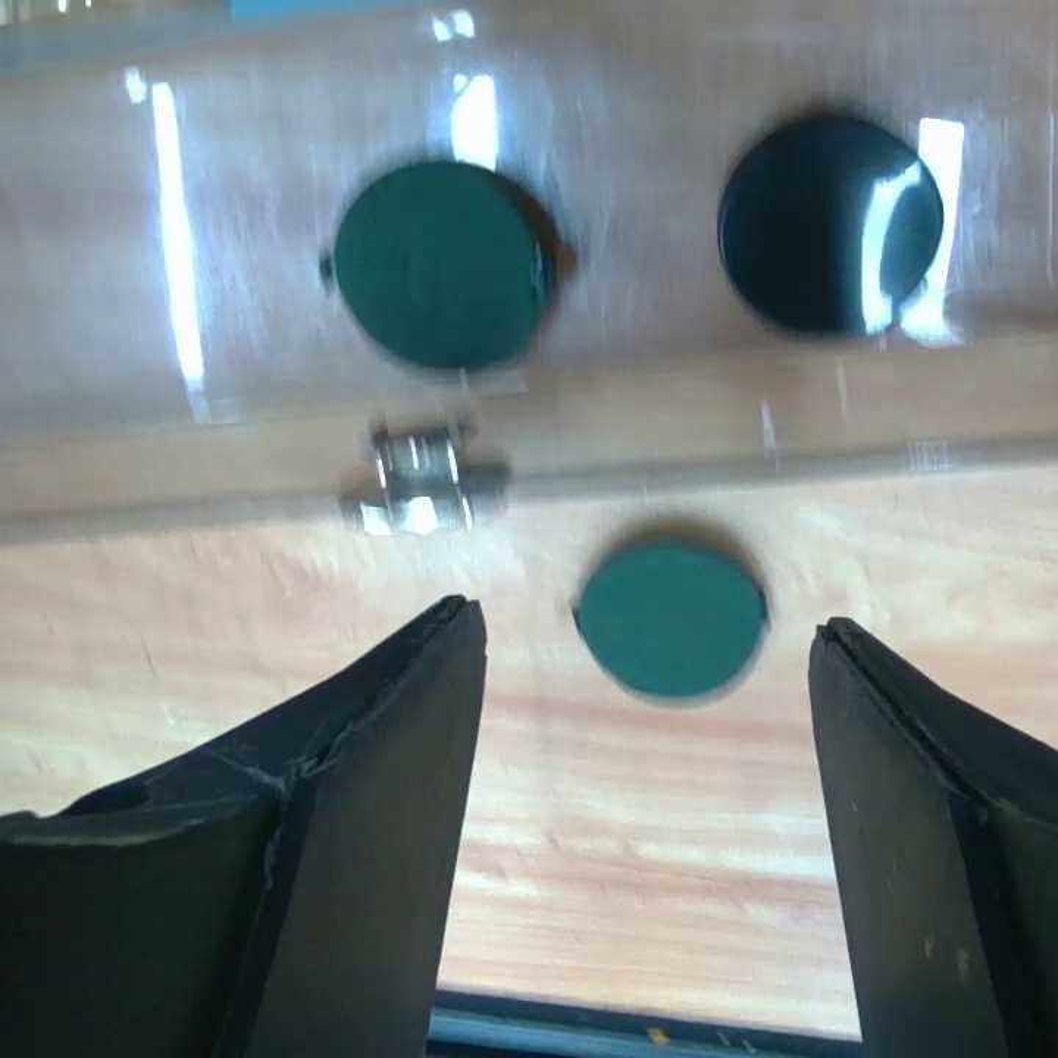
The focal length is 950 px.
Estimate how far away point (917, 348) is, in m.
0.234
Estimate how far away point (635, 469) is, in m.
0.255
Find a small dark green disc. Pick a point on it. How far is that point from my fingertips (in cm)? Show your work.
Where the fingertips would meet: at (640, 635), depth ≈ 14.9 cm
Small dark green disc: at (440, 266), depth ≈ 22.4 cm
Forward = object depth - fingertip depth = 22.4 - 14.9 = 7.5 cm
Right of the fingertips ≈ -4.8 cm
Down from the fingertips ≈ -7.8 cm
Distance = sqrt(forward^2 + right^2 + down^2) = sqrt(7.5^2 + (-4.8)^2 + (-7.8)^2) = 11.8 cm
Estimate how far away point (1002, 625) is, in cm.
26.1
